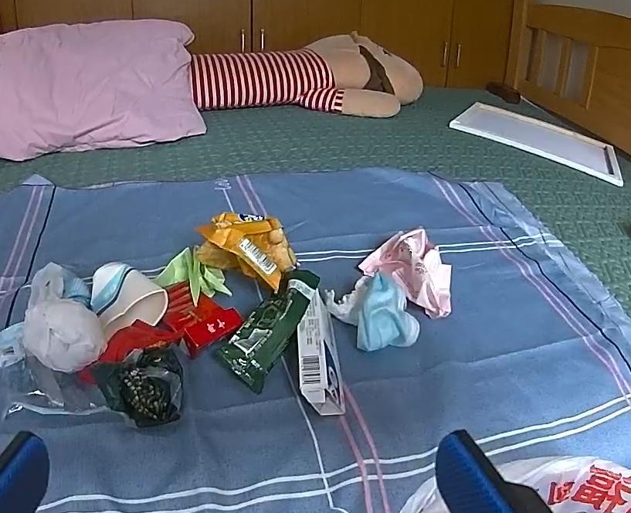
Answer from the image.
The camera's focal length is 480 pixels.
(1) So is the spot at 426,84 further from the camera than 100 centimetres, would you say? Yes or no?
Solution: yes
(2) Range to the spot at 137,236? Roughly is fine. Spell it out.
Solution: sixty-one centimetres
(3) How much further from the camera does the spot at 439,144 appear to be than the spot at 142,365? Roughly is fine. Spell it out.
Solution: seventy-one centimetres
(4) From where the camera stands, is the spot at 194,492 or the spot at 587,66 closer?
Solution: the spot at 194,492
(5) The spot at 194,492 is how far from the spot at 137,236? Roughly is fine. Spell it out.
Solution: thirty-nine centimetres
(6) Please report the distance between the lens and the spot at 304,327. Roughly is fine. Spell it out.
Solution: forty-three centimetres
